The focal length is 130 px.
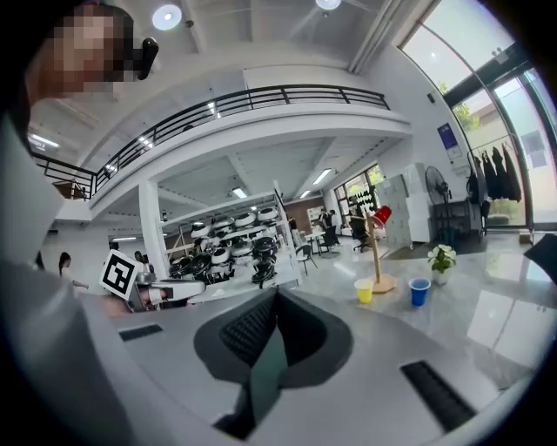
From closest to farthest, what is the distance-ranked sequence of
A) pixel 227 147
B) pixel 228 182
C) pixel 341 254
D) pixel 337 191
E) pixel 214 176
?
pixel 227 147
pixel 214 176
pixel 228 182
pixel 341 254
pixel 337 191

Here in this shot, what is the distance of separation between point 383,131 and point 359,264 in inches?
109.11

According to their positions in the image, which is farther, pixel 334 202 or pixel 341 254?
pixel 334 202

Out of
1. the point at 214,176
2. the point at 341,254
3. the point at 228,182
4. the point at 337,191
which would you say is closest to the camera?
the point at 214,176

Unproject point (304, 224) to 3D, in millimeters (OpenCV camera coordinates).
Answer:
(980, 12, 5528)

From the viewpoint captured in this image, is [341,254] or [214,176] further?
[341,254]

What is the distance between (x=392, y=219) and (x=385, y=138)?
2.210m

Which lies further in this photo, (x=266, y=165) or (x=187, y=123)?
(x=266, y=165)

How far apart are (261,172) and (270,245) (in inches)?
93.25

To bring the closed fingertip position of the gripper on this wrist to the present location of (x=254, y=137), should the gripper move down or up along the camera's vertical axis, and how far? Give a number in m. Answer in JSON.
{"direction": "up", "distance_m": 1.282}

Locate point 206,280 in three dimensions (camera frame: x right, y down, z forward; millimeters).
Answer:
(-1043, 784, 1610)

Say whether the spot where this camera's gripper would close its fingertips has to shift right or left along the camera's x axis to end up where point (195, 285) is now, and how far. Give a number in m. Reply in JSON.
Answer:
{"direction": "left", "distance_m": 0.154}

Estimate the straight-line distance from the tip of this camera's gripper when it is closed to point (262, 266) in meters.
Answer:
1.920

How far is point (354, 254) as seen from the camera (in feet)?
11.338

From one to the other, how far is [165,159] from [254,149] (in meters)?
1.565

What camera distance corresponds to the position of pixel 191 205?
145.68 inches

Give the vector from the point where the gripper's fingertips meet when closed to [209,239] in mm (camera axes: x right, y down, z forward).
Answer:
(-995, 157, 1581)

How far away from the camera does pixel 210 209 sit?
170.8 cm

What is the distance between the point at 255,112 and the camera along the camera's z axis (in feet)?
5.071

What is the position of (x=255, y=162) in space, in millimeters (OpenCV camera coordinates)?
(-582, -1392, 2772)

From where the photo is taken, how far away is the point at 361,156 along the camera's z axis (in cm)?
365.2

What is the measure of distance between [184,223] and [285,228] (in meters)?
2.033

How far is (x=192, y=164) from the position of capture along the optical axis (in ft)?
5.682

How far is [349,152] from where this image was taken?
3210mm

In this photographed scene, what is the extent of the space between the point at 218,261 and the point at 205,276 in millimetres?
294

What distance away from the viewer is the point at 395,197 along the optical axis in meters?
2.607

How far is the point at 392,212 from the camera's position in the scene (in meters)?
2.802
